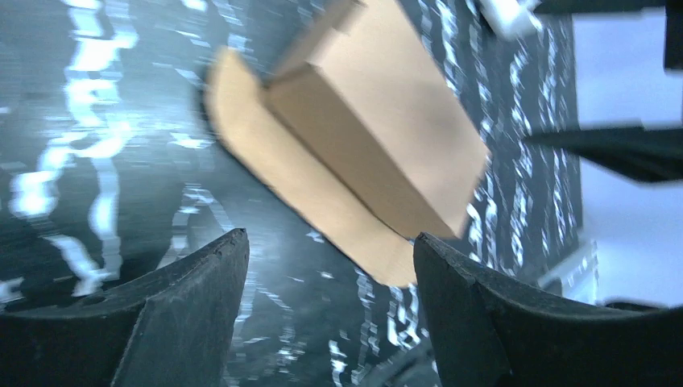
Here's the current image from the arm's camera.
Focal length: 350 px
the cardboard at <352, 135> from gripper fingertips (millimetres) = 96
